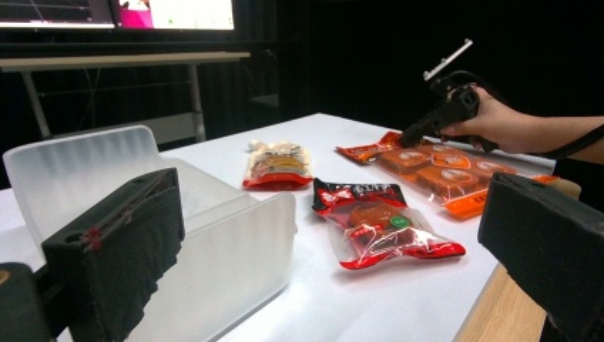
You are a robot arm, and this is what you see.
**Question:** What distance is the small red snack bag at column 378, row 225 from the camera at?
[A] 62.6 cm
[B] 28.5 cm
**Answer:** B

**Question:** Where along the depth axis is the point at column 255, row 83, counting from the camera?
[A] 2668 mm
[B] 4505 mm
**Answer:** A

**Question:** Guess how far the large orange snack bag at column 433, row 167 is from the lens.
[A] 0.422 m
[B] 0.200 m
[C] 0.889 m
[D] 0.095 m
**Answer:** A

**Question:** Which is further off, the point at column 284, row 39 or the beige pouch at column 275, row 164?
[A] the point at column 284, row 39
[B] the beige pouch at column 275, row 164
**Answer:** A

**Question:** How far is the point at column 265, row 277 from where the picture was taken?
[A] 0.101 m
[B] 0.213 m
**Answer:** B

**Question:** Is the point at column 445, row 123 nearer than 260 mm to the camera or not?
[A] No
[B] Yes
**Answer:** A

